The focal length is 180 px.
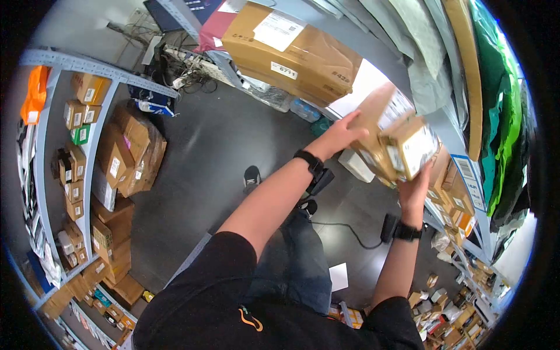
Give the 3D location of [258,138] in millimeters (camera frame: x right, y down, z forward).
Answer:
(-67, -241, 1225)

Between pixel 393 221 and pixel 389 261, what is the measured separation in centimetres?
9.9

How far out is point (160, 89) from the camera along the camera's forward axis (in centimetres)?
83.9

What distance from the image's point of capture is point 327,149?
35.8 cm

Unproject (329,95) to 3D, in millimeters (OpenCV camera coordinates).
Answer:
(131, -169, 344)

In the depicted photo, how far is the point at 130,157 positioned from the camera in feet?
3.008

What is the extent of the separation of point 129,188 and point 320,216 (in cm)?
132.4

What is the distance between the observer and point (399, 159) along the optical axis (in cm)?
30.8

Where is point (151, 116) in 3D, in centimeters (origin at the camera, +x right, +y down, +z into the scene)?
(-80.9, -39.6, 100.1)

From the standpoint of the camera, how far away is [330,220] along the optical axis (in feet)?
3.747

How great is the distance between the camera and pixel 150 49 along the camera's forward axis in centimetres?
68.4

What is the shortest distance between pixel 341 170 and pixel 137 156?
4.154 feet

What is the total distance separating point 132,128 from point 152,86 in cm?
30.1

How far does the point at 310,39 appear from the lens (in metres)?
0.262

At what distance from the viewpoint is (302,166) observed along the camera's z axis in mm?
339

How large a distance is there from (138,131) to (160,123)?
196mm

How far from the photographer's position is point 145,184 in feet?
3.329
